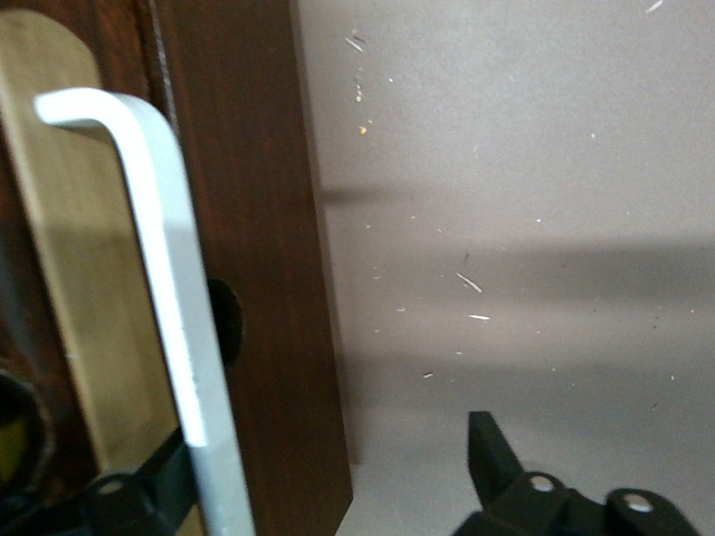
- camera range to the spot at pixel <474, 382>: 0.256 m
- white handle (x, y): <168, 324>
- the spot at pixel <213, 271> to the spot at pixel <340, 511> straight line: 0.199 m
